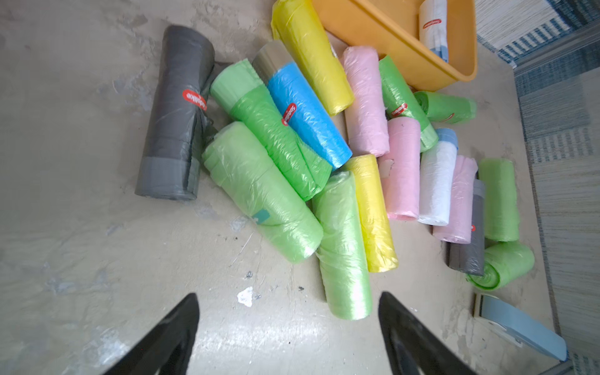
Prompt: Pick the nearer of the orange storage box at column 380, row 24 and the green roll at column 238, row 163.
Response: The green roll is nearer.

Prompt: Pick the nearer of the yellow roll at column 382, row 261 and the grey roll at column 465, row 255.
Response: The yellow roll is nearer.

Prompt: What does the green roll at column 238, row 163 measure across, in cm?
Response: 4.9 centimeters wide.

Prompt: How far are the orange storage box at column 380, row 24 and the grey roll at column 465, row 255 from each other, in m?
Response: Estimated: 0.338 meters.

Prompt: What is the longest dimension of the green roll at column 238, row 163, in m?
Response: Maybe 0.133 meters.

